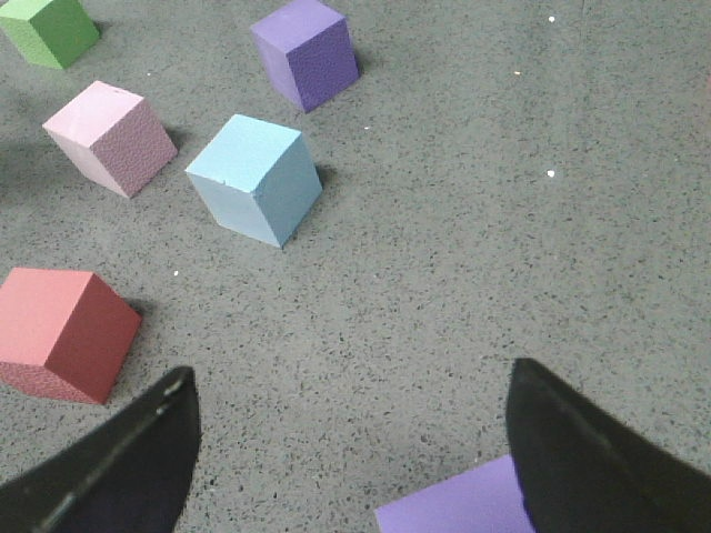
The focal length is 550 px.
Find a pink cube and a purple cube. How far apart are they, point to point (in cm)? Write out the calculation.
Pink cube: at (107, 130), depth ≈ 41.1 cm
Purple cube: at (302, 41), depth ≈ 43.0 cm
Gap in the image plane ≈ 16.2 cm
Depth gap = 43.0 - 41.1 = 1.9 cm
Total distance = sqrt(gap in the image plane^2 + depth gap^2) = sqrt(16.2^2 + 1.9^2) = 16.3 cm
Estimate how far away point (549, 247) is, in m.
0.351
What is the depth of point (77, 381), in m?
0.323
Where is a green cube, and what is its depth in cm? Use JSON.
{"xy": [50, 32], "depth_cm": 56.7}
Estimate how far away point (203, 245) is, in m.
0.407
